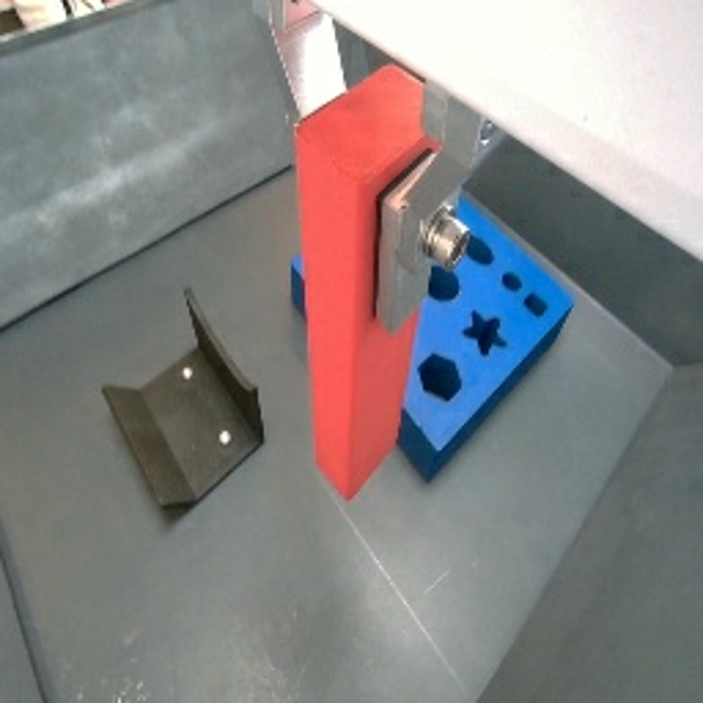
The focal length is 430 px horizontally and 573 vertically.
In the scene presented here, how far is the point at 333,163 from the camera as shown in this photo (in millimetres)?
109

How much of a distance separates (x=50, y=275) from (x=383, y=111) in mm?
518

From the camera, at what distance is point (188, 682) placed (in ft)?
1.090

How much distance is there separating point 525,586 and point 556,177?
0.380 meters

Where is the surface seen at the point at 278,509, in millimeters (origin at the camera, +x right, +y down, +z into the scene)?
(-61, 111, 401)

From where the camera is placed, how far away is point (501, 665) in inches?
13.42

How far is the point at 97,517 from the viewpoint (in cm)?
38.9

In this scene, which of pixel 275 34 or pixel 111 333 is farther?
pixel 111 333

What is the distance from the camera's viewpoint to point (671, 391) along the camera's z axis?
0.471 metres

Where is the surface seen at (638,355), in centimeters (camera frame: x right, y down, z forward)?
(35.1, 0.4, 50.6)

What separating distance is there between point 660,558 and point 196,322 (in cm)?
43.9

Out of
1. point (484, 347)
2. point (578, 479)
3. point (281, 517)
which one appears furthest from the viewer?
point (484, 347)

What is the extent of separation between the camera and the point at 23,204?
19.13 inches

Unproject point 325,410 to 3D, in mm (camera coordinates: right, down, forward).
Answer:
(-8, 19, 188)

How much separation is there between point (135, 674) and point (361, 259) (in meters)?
0.342

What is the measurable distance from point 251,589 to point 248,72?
0.518m

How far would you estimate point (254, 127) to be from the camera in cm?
61.4

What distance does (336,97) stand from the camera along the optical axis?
12.3 cm

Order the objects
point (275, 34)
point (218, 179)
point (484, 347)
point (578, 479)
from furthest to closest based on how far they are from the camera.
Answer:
point (218, 179) > point (484, 347) > point (578, 479) > point (275, 34)

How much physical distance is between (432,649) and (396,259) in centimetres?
31.3

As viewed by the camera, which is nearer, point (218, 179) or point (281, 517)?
point (281, 517)

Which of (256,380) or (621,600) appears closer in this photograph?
(621,600)

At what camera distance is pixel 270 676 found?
337 millimetres
